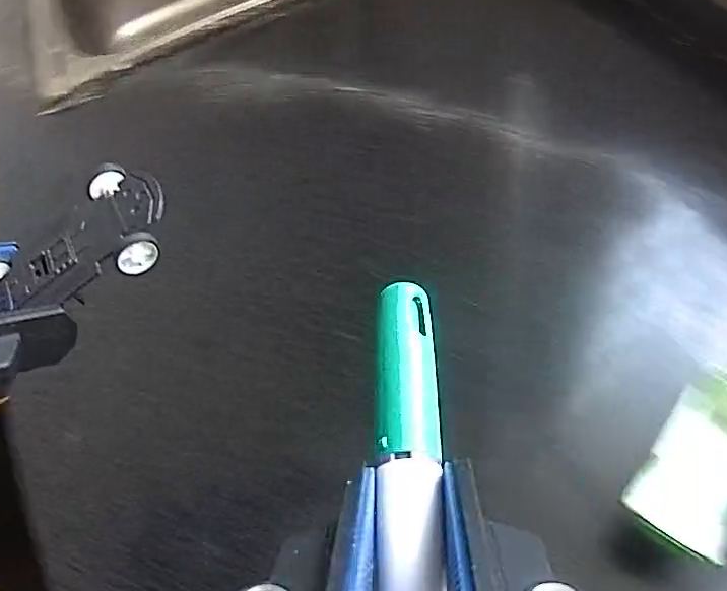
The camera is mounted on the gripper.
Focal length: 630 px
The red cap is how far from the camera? can't see any red cap
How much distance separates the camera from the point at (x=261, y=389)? 0.268m
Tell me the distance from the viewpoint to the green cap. 0.135m
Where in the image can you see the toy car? (x=92, y=250)
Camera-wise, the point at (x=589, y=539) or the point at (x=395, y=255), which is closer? the point at (x=589, y=539)
